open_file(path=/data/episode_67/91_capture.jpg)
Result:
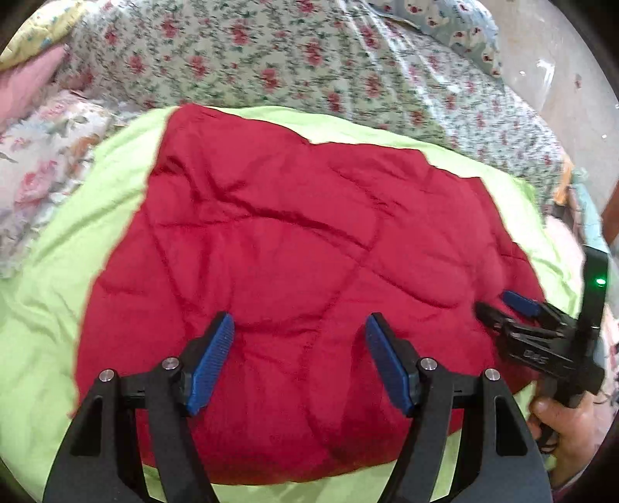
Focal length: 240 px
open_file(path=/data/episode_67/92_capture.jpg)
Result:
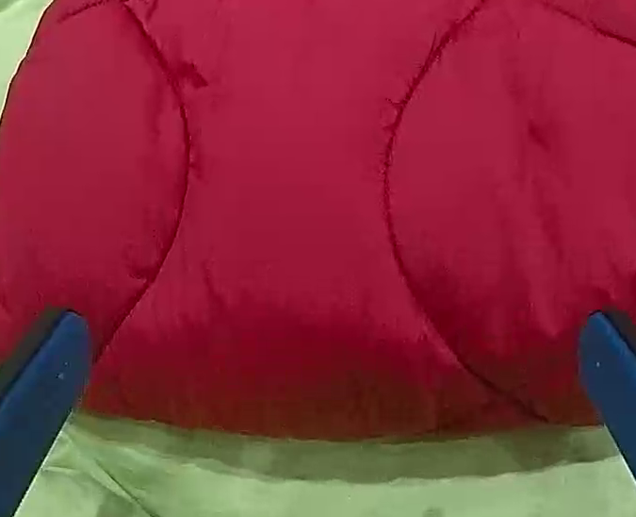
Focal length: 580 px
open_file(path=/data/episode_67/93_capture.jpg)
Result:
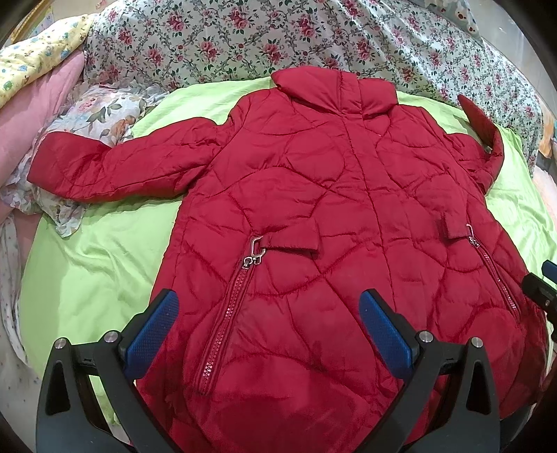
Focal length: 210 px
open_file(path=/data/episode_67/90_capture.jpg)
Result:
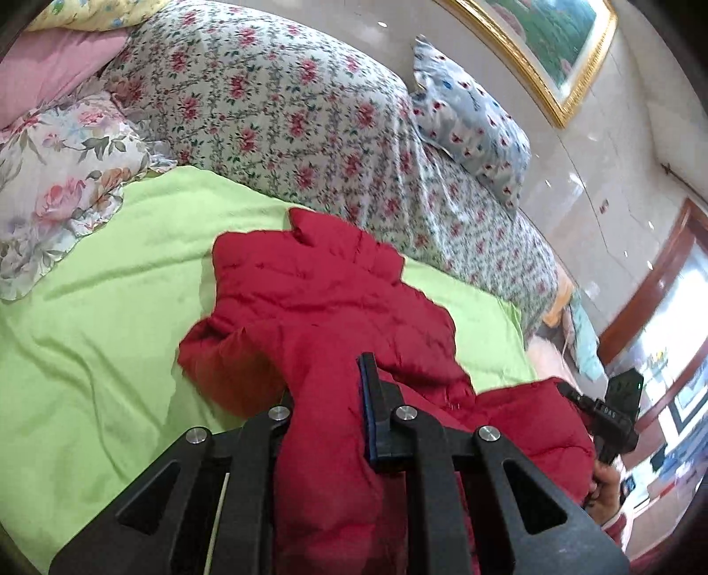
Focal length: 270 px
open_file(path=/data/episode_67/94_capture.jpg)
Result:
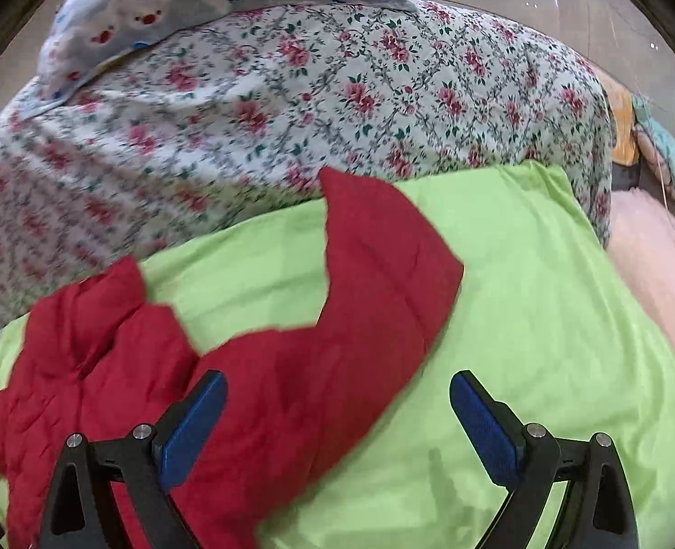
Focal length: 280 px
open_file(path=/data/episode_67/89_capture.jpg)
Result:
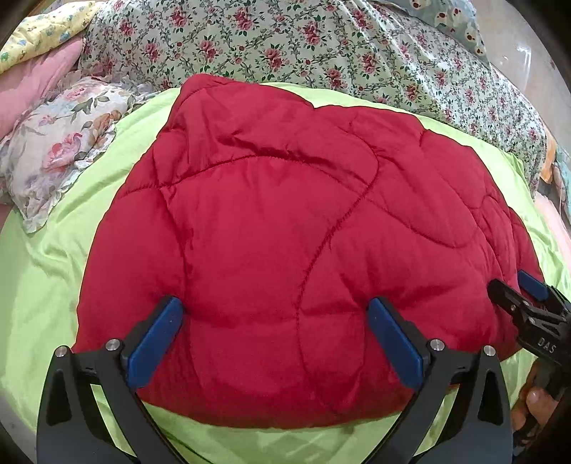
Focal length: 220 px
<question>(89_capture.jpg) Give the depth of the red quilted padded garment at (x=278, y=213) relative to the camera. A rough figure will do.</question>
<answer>116 millimeters.</answer>
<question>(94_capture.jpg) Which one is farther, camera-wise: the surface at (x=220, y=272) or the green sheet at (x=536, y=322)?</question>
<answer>The surface at (x=220, y=272).</answer>
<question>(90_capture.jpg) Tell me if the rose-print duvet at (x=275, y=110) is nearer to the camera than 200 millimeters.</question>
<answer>No.</answer>
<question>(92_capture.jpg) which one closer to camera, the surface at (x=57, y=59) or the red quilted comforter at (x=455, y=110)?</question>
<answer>The red quilted comforter at (x=455, y=110).</answer>
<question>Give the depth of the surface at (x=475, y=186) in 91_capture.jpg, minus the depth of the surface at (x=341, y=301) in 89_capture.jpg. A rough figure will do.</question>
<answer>187 millimeters.</answer>
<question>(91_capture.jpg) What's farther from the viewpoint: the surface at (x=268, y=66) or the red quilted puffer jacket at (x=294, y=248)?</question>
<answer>The surface at (x=268, y=66).</answer>
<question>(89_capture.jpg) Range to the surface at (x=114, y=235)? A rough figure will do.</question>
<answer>106 millimeters.</answer>
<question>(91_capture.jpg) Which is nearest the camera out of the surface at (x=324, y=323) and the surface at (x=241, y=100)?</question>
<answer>The surface at (x=324, y=323).</answer>
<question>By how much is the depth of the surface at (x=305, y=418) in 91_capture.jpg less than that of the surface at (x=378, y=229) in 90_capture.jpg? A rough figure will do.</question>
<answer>572 millimeters.</answer>
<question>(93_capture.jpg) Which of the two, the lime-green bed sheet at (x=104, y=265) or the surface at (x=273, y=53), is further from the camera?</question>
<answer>The surface at (x=273, y=53).</answer>
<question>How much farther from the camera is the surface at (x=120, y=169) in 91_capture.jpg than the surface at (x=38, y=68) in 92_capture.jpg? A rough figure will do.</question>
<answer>100 millimeters.</answer>
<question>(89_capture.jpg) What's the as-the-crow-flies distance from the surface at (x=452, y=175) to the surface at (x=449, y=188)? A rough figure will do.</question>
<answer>31 millimeters.</answer>
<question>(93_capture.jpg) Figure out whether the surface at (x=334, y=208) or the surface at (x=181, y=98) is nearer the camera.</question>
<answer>The surface at (x=334, y=208).</answer>
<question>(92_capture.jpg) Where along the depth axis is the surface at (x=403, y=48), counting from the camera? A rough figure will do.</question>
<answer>167 millimeters.</answer>
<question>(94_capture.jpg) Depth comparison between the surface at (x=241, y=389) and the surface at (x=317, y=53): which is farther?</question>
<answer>The surface at (x=317, y=53).</answer>
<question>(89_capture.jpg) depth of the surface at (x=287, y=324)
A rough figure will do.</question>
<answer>88 millimeters.</answer>
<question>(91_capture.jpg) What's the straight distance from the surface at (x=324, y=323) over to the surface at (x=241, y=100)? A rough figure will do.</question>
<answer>468 millimeters.</answer>
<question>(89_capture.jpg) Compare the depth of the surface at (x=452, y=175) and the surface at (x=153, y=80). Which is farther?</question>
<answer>The surface at (x=153, y=80).</answer>
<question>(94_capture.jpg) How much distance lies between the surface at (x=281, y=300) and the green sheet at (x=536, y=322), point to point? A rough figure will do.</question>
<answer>261 millimeters.</answer>
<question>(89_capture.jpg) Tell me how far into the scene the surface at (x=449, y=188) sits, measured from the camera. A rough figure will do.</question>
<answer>142 millimeters.</answer>
